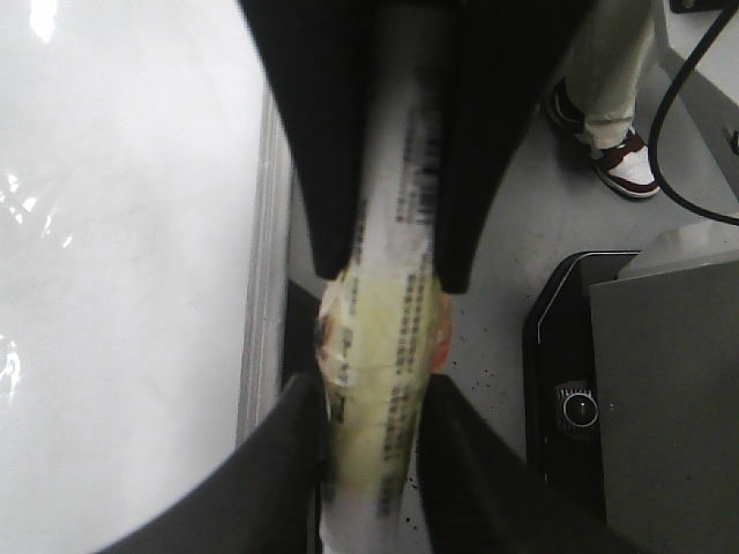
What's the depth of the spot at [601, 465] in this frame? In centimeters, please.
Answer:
83.3 cm
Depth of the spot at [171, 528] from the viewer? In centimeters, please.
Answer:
6.5 cm
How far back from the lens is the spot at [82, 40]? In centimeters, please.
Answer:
24.7 cm
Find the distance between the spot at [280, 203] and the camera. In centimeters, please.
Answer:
29.6 cm
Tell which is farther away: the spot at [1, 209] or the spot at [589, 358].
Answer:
the spot at [589, 358]
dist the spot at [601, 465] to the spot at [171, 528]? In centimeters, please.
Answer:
89.1 cm
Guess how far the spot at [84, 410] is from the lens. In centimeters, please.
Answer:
22.3 cm
